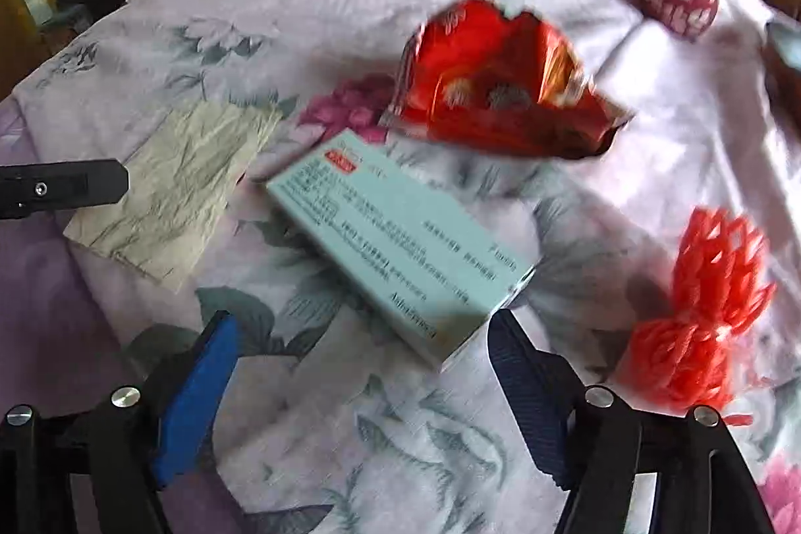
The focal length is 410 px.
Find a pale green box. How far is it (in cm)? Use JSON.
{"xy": [437, 274], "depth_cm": 13.7}
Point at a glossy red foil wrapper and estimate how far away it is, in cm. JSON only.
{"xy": [489, 81], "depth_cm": 17.6}
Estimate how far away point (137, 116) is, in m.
0.243
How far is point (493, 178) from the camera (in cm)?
17.7
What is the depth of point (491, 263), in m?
0.135
